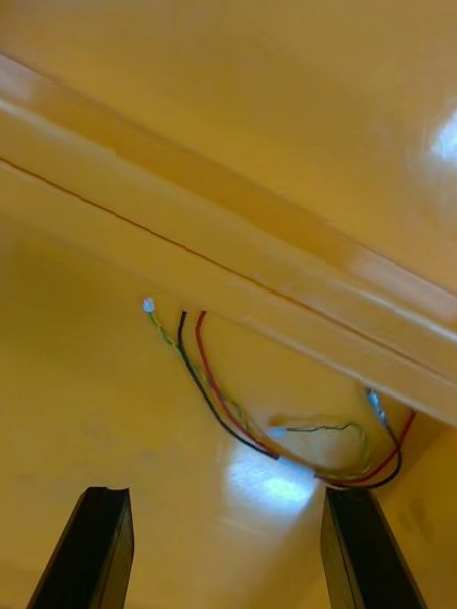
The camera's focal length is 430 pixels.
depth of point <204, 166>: 17.5 cm
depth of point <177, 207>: 12.0 cm
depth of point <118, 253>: 12.3 cm
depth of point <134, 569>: 26.5 cm
